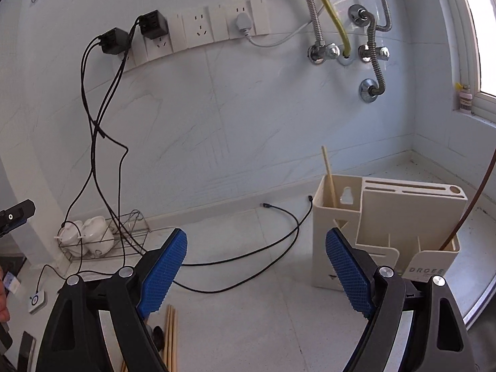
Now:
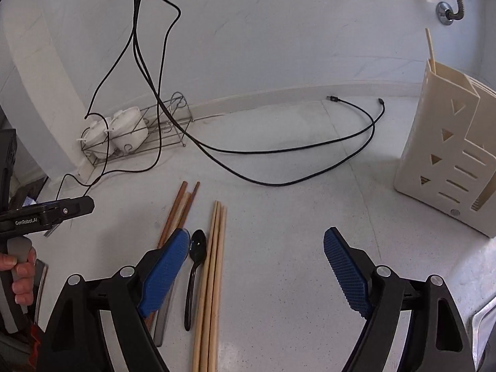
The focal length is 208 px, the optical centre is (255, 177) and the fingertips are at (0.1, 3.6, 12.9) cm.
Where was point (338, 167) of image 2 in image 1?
[263, 272]
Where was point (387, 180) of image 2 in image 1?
[306, 278]
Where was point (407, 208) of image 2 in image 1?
[324, 298]
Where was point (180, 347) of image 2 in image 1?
out of view
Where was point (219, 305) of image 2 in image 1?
out of view
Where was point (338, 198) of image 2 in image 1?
[262, 298]
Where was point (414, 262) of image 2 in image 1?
[331, 341]
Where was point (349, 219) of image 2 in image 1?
[270, 314]
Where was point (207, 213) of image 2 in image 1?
[163, 313]
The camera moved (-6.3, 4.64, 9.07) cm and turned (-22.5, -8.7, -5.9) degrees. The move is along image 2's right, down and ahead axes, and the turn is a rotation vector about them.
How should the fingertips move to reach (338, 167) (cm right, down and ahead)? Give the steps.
Same point in image 1: (263, 272)
Lens distortion: too large to triangulate
Estimated depth ≈ 29.0 cm
Right of the camera ≈ 12.2 cm
Down from the camera ≈ -1.4 cm
Offset = (right, down, depth) − fingertips = (12.2, -1.4, 29.0) − (0.1, 3.6, 12.9) = (12.1, -5.0, 16.1) cm
If I closed now, would that point be between the fingertips? no
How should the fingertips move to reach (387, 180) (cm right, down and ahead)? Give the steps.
Same point in image 1: (306, 278)
Lens distortion: too large to triangulate
Estimated depth ≈ 25.5 cm
Right of the camera ≈ 19.0 cm
Down from the camera ≈ 0.6 cm
Offset = (right, down, depth) − fingertips = (19.0, 0.6, 25.5) − (0.1, 3.6, 12.9) = (18.9, -3.0, 12.6) cm
If I closed now, would that point be between the fingertips? no
